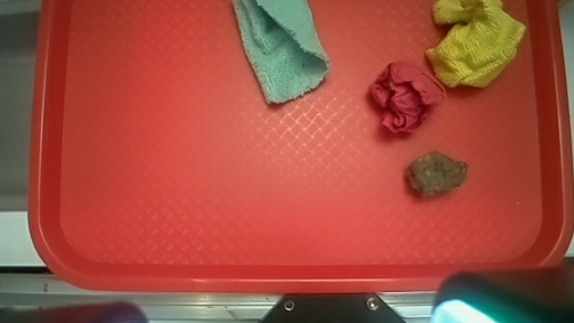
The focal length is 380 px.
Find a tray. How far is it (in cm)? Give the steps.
Position in the image: (182, 201)
Edge pixels: (34, 105), (565, 105)
Apparent span = 565 - 34 = 531 px
Physical span: about 41.2 cm
Distance from the camera = focal length * physical span / apparent span = 380 * 41.2 / 531 = 29.5 cm
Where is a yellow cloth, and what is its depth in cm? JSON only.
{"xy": [477, 38], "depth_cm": 25.7}
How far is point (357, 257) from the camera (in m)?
0.287
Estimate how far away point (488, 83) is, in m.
0.298
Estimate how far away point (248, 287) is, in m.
0.272
